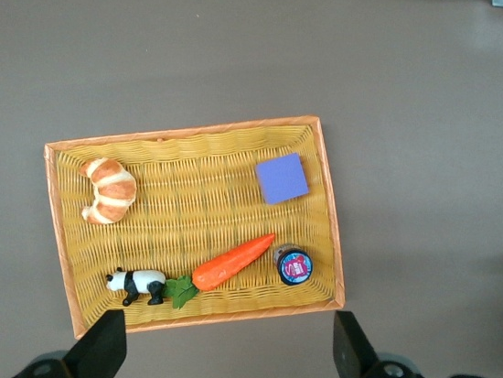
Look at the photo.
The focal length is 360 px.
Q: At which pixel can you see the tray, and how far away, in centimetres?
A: (195,204), 56.3 cm
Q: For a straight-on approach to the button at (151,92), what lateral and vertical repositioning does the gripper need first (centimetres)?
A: There isn't a button in this view.
